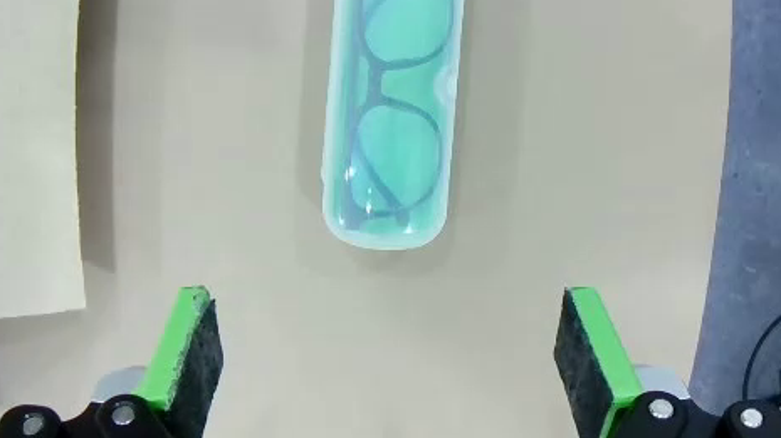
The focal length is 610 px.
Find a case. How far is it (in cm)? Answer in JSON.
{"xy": [397, 79], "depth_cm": 28.0}
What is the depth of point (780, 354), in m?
1.257
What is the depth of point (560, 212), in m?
0.317
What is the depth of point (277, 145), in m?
0.301
